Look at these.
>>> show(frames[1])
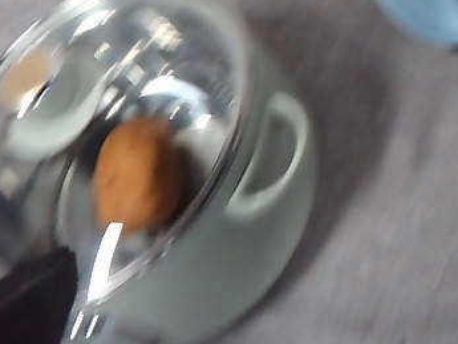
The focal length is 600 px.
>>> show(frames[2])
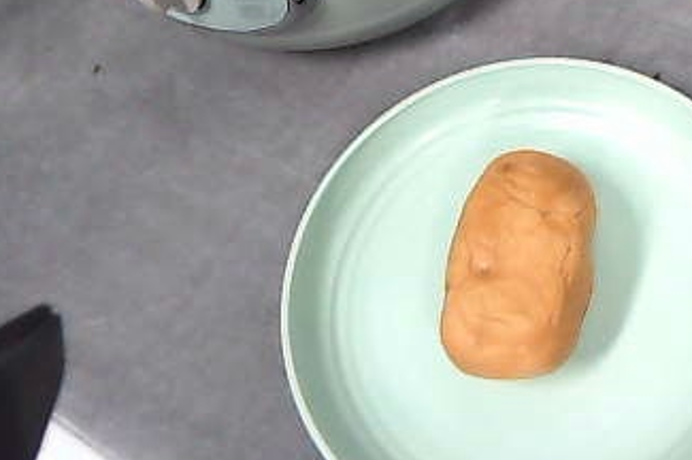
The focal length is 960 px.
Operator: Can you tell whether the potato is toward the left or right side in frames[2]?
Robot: right
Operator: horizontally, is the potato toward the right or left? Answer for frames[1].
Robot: left
